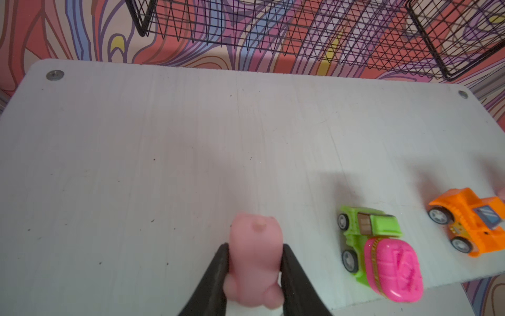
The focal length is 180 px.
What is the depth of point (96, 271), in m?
0.100
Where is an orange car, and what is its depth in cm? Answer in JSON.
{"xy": [461, 214], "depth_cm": 13.5}
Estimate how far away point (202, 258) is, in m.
0.111
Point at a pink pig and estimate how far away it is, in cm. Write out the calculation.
Pixel: (251, 286)
Edge pixels: (229, 257), (280, 264)
Size in the image = √((280 − 229)² + (264 − 257)²) = 51 px
Physical size ≈ 2.4 cm
Depth = focal length × physical size / size in the image = 180 × 2.4 / 51 = 8.5 cm
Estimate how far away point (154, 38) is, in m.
0.337
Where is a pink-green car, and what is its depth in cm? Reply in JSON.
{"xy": [381, 261], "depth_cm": 9.8}
